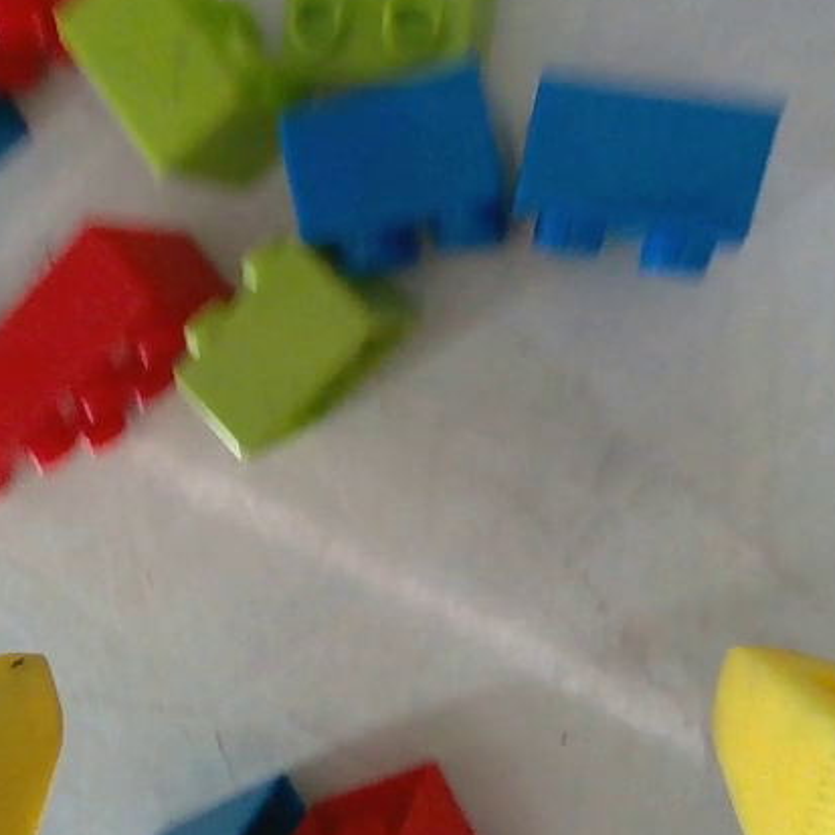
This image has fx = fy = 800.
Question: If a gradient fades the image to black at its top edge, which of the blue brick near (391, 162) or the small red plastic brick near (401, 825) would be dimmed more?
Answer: The blue brick

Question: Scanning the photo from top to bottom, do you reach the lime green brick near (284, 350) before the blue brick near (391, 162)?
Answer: No

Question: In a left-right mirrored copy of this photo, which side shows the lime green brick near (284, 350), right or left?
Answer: Right

